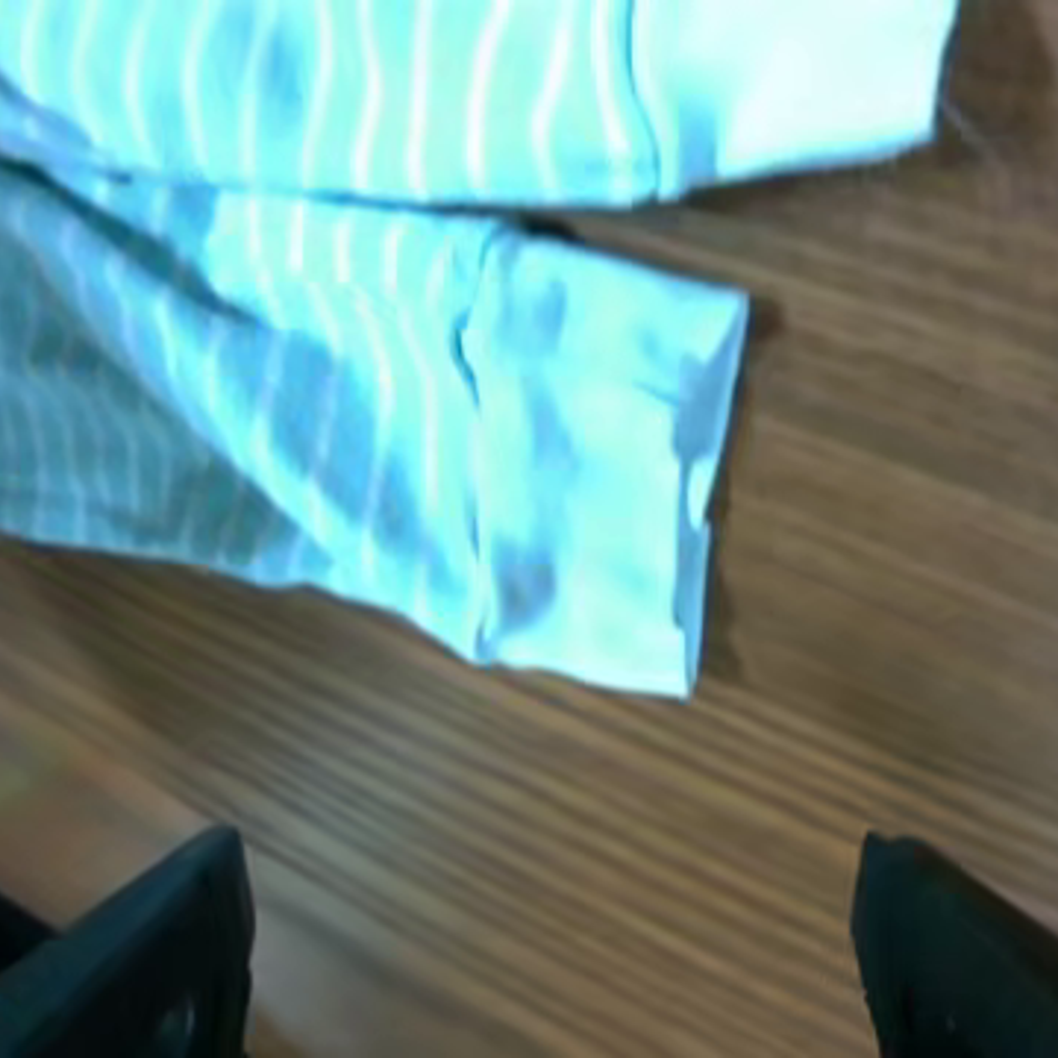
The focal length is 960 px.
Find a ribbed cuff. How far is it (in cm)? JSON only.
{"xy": [783, 86], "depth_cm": 10.5}
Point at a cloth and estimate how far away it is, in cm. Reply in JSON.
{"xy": [72, 307], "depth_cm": 16.8}
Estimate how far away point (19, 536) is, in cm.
23.5
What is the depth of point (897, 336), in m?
0.125
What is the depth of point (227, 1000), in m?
0.088
